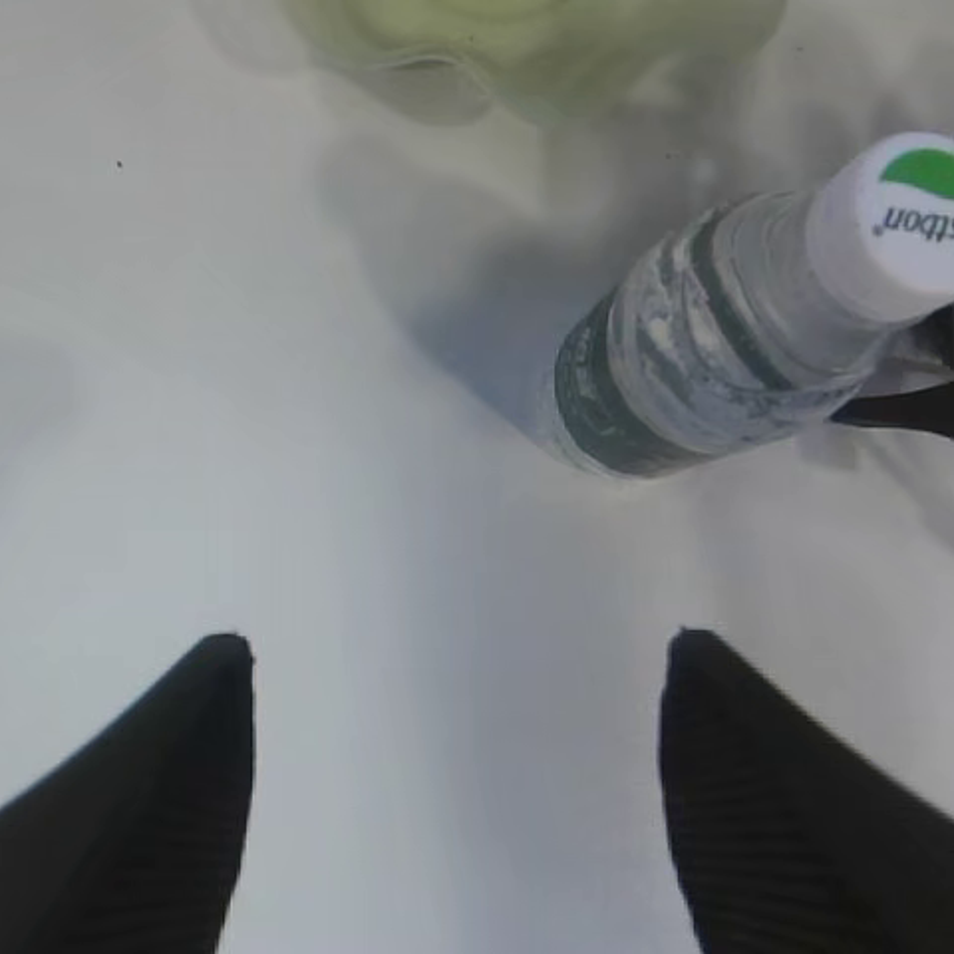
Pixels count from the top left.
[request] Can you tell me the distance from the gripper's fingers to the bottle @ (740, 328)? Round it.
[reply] Approx. 13 centimeters.
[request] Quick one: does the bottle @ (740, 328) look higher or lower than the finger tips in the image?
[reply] Higher.
